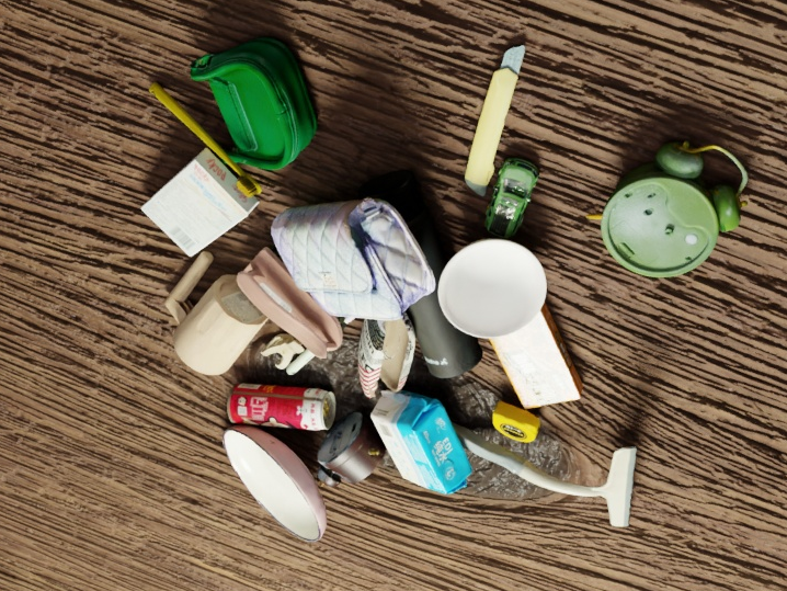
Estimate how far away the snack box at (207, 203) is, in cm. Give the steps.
Opposite edges: (166, 236), (233, 174)
Physical size ≈ 10.6 cm
Size in pixels = √((233 − 166)² + (236 − 174)²) = 91 px
Focal length ≈ 1010 px
Distance = focal length × physical size ÷ size in pixels = 1010 × 10.6 ÷ 91 = 117.6 cm
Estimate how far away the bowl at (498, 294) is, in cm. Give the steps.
Opposite edges: (436, 290), (547, 289)
Physical size ≈ 12.3 cm
Size in pixels = √((547 − 436)² + (290 − 289)²) = 111 px
Distance = focal length × physical size ÷ size in pixels = 1010 × 12.3 ÷ 111 = 111.9 cm
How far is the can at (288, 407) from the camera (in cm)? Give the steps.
Opposite edges: (228, 403), (336, 412)
Physical size ≈ 14.2 cm
Size in pixels = √((336 − 228)² + (412 − 403)²) = 108 px
Distance = focal length × physical size ÷ size in pixels = 1010 × 14.2 ÷ 108 = 132.8 cm
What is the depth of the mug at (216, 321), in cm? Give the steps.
Opposite edges: (236, 278), (174, 349)
Physical size ≈ 11.8 cm
Size in pixels = √((236 − 174)² + (349 − 278)²) = 94 px
Distance = focal length × physical size ÷ size in pixels = 1010 × 11.8 ÷ 94 = 126.8 cm
